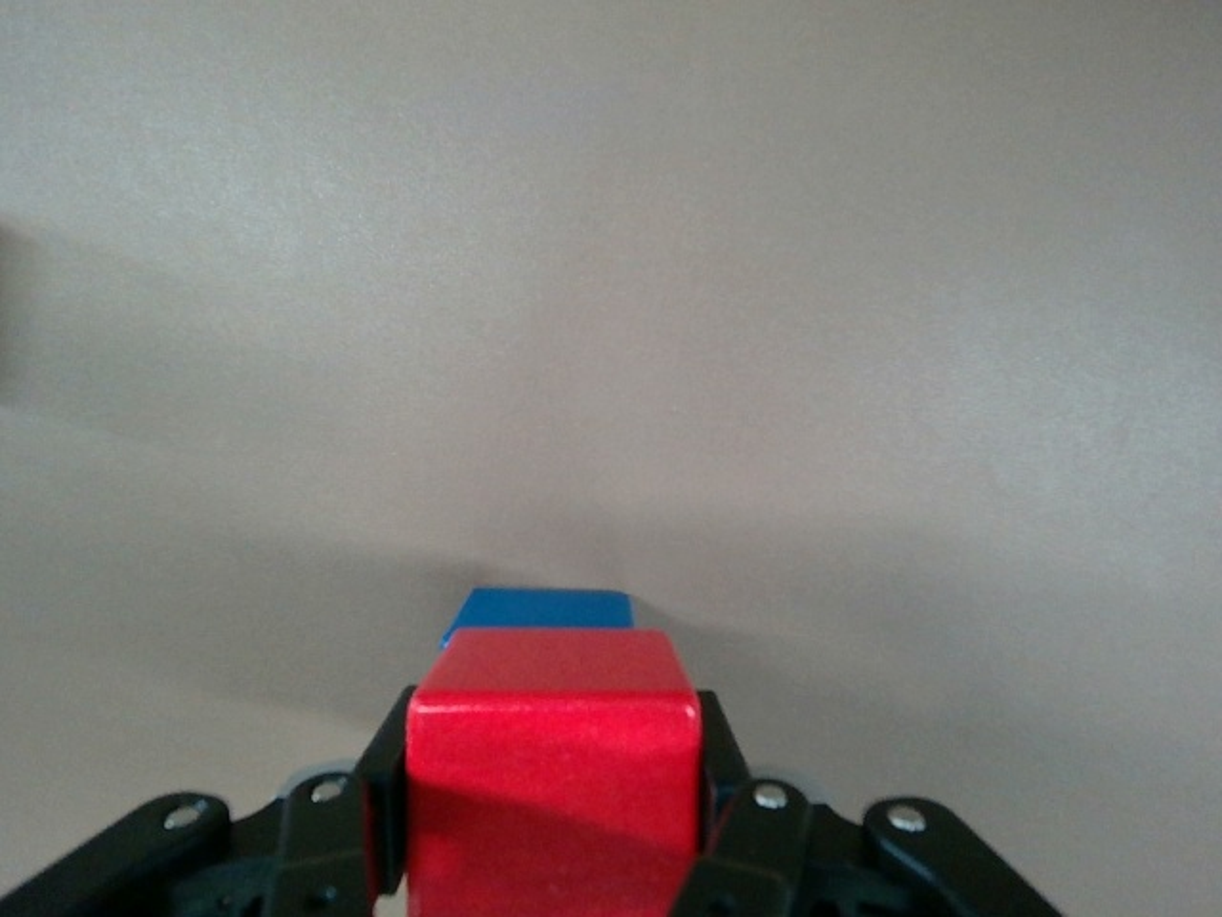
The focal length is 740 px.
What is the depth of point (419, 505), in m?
0.226
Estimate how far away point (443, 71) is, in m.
0.214
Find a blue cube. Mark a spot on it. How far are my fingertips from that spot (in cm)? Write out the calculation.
Where the fingertips would meet: at (567, 730), depth ~ 16.4 cm
Blue cube: at (535, 608), depth ~ 21.2 cm
Forward = object depth - fingertip depth = 21.2 - 16.4 = 4.8 cm
Right of the fingertips ~ -1.2 cm
Down from the fingertips ~ -1.8 cm
Distance = sqrt(forward**2 + right**2 + down**2) = sqrt(4.8**2 + (-1.2)**2 + (-1.8)**2) = 5.3 cm
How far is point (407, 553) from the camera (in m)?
0.227
